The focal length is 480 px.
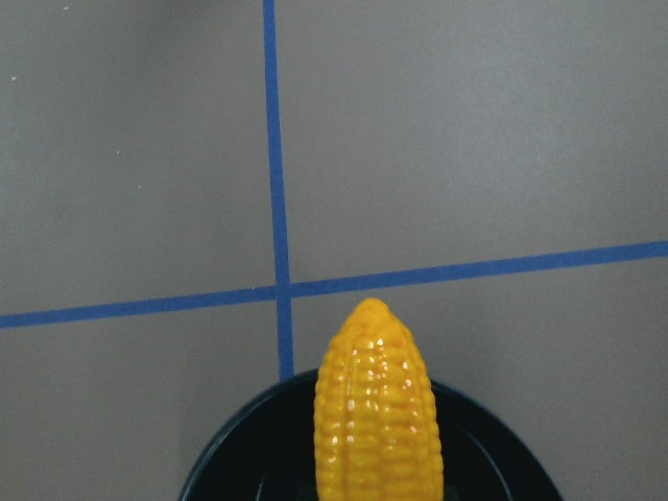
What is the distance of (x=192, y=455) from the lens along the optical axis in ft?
1.01

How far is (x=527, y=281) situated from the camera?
0.31 meters

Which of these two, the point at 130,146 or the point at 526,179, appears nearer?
the point at 526,179

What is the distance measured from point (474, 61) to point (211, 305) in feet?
0.87

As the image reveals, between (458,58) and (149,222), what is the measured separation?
26.6 centimetres

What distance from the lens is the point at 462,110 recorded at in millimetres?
353

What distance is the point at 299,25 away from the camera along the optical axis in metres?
0.40

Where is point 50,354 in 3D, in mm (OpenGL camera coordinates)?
(-204, -76, -345)

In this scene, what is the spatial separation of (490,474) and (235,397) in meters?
0.16

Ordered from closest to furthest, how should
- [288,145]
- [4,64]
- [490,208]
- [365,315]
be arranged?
[365,315] → [490,208] → [288,145] → [4,64]

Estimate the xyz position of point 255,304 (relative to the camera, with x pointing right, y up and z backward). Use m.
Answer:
(-0.055, -0.038, -0.333)

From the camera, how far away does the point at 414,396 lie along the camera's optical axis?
0.16 m

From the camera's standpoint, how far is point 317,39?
393 mm

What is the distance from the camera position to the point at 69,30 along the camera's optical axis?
0.44 metres

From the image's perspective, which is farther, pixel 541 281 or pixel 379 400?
pixel 541 281

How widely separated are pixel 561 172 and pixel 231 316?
0.806 feet

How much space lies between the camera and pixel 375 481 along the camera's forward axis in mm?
147

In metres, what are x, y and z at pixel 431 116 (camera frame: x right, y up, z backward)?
(0.072, 0.098, -0.355)

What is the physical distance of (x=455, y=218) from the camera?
1.077ft

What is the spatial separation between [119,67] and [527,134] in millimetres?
341

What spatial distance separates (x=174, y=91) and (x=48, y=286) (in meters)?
0.18

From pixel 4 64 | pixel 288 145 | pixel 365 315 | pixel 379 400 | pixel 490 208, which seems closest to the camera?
pixel 379 400

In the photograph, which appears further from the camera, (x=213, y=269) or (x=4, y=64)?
(x=4, y=64)
